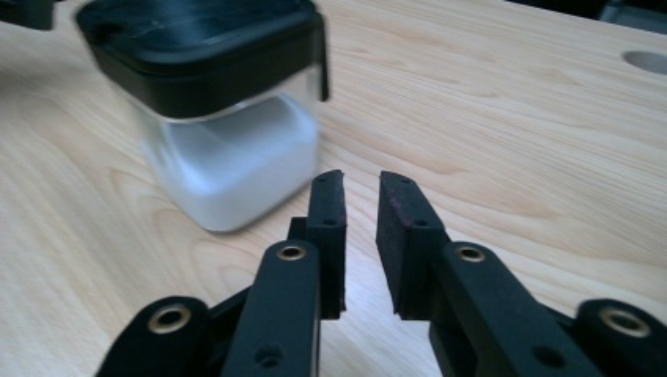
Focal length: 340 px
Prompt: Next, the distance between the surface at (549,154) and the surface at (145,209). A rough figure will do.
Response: Roughly 0.23m in a straight line.

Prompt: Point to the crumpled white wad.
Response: This photo doesn't show any crumpled white wad.

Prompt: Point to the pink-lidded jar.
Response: I can't find the pink-lidded jar in this picture.

